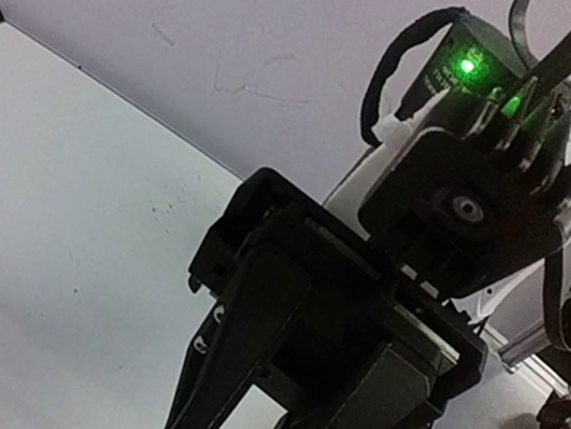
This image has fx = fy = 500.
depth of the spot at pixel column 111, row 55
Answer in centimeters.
Estimated at 71.3 cm.

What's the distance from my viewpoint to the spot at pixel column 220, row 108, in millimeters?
Estimated at 716 mm.

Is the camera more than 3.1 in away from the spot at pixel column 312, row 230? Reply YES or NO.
YES

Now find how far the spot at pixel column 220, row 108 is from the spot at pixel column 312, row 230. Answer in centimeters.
Looks like 59.5 cm.

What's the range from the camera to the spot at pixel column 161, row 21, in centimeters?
Looks like 66.7 cm.

